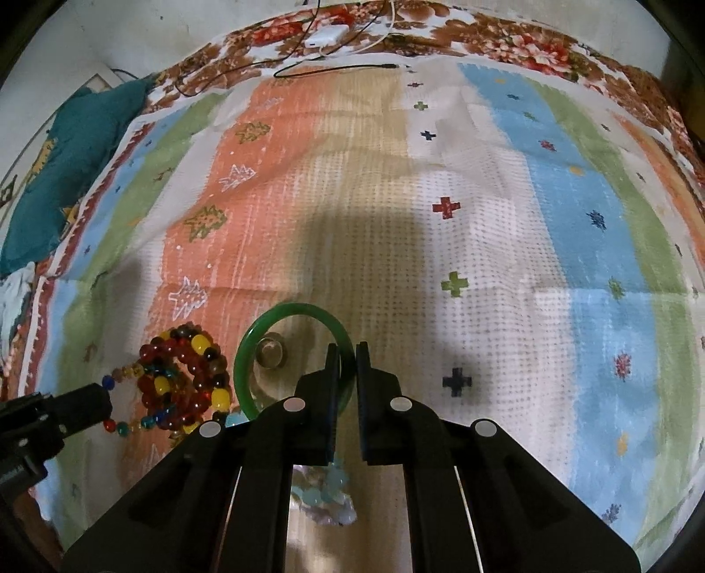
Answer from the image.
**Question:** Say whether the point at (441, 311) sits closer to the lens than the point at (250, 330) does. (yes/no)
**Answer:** no

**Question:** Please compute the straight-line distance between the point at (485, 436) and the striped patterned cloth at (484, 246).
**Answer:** 12.9 centimetres

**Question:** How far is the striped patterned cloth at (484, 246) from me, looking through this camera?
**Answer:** 15.9 centimetres

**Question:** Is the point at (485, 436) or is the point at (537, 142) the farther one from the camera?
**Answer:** the point at (537, 142)

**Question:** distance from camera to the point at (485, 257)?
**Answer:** 15.6 centimetres

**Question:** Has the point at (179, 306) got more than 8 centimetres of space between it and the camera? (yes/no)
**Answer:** yes

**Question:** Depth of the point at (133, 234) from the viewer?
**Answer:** 22.3 centimetres

